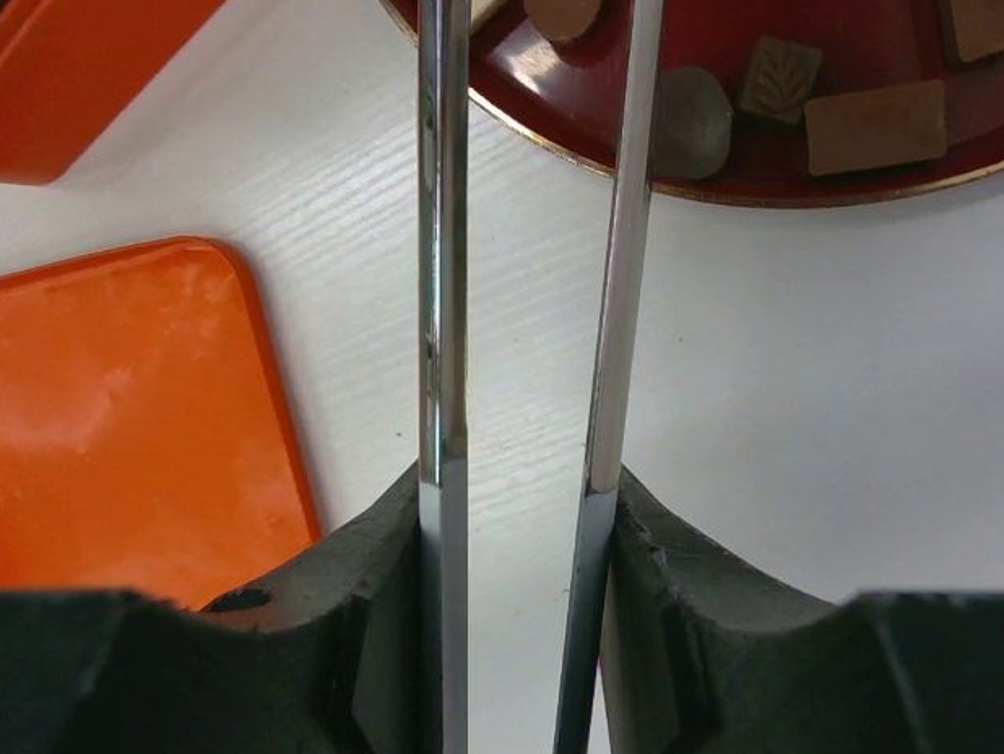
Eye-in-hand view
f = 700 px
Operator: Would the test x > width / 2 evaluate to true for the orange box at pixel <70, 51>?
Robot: no
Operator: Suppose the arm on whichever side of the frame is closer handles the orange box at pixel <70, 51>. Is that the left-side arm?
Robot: yes
